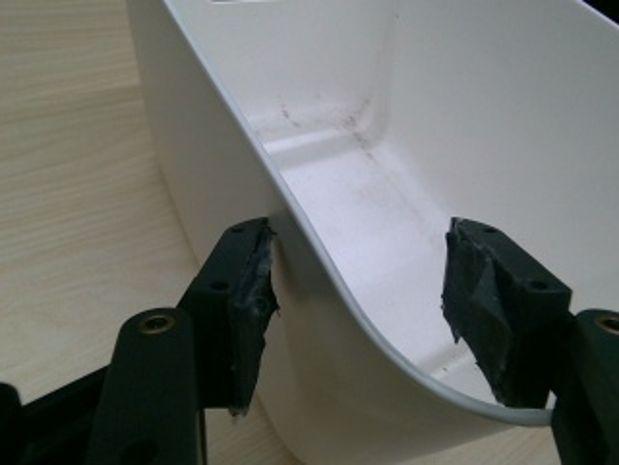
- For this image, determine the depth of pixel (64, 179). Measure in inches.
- 10.5 in
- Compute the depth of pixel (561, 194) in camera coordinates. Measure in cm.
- 22.5 cm
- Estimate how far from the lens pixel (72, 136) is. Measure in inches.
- 11.4 in
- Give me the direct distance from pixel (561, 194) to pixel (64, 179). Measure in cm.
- 29.6 cm
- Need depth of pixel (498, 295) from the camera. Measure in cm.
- 7.7 cm
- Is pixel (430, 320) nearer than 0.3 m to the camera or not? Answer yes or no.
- yes
